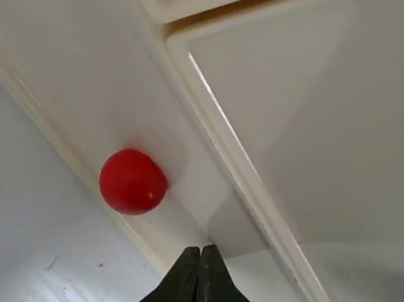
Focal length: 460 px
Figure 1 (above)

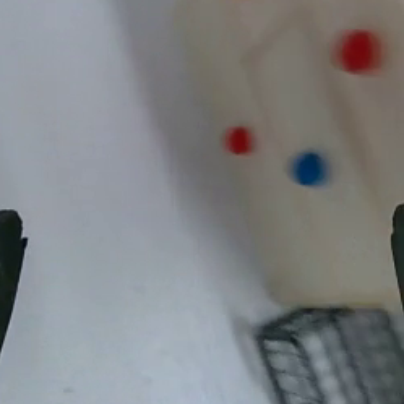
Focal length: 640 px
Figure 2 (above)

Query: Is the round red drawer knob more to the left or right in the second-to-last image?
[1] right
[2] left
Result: [2]
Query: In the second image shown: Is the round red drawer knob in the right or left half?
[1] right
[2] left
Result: [1]
